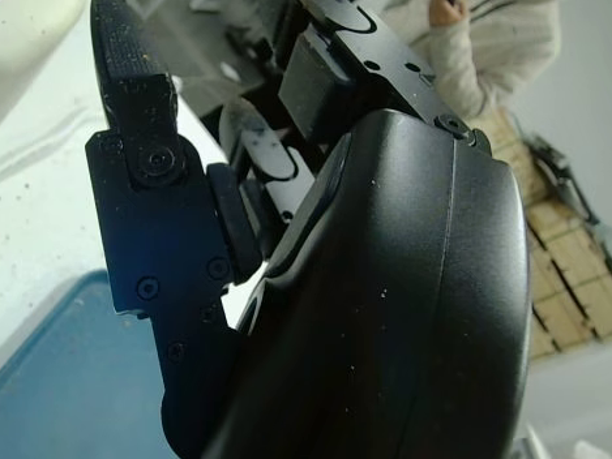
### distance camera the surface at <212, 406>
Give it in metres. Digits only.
0.07

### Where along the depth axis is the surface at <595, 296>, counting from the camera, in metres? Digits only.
2.74

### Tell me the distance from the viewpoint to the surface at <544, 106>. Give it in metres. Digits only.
2.71

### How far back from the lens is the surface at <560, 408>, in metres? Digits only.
3.04

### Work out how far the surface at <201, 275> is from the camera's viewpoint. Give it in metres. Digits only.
0.07

